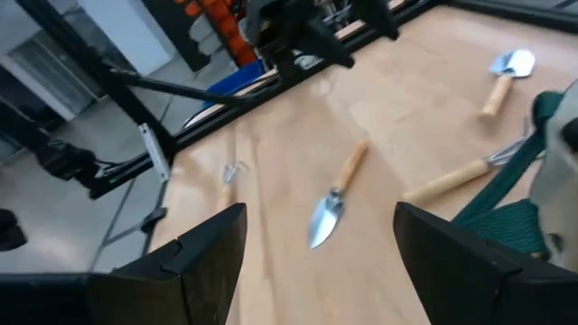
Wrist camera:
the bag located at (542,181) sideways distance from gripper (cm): 11 right
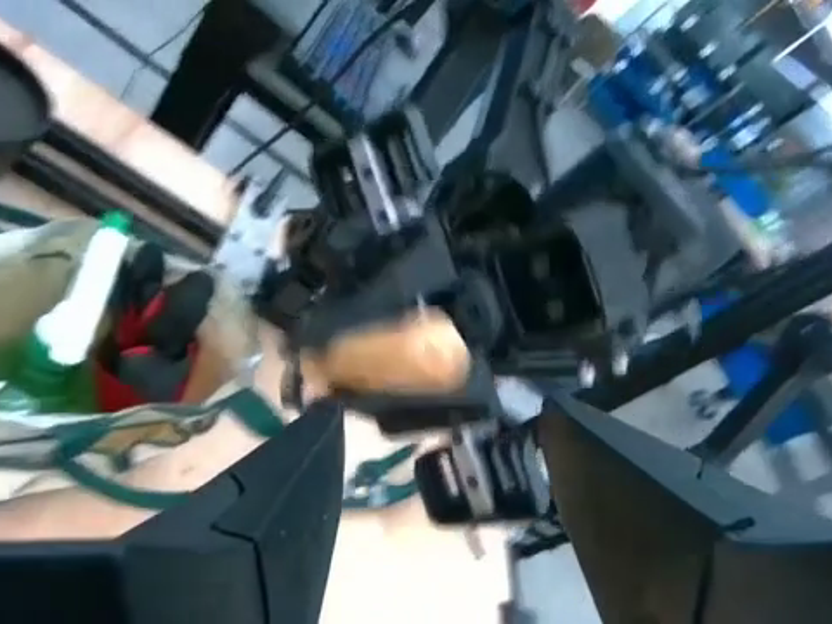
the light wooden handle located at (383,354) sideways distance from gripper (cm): 1 left
